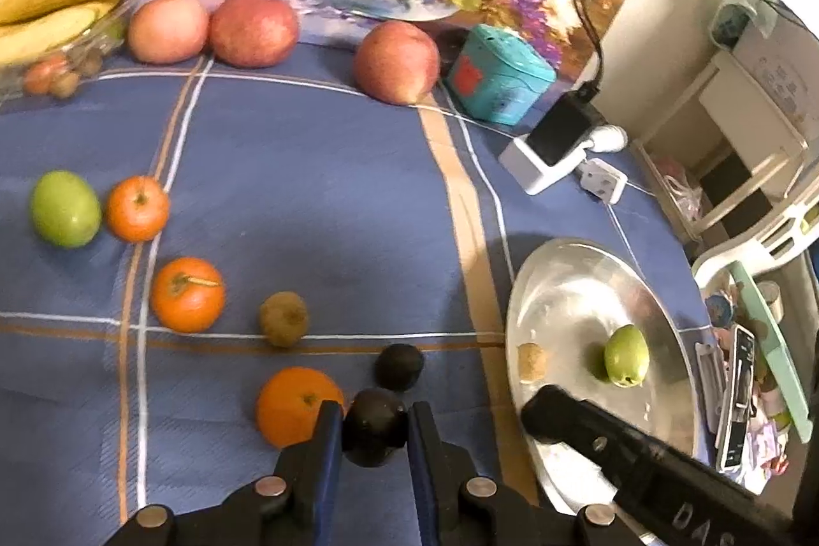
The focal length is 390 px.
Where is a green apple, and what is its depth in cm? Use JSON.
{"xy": [64, 203], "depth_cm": 15.5}
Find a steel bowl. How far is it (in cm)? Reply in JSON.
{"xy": [573, 293], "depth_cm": 28.9}
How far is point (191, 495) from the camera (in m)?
0.151
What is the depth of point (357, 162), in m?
0.268
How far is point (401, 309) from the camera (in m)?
0.229
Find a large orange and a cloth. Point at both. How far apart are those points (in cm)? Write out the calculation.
Large orange: pixel (290, 399), depth ≈ 15.9 cm
Cloth: pixel (414, 221), depth ≈ 26.0 cm
Difference in the image plane ≈ 11.6 cm
Depth difference = 26.0 − 15.9 = 10.1 cm
Straight-line distance = √(difference in the image plane² + depth difference²) = √(11.6² + 10.1²) = 15.4 cm
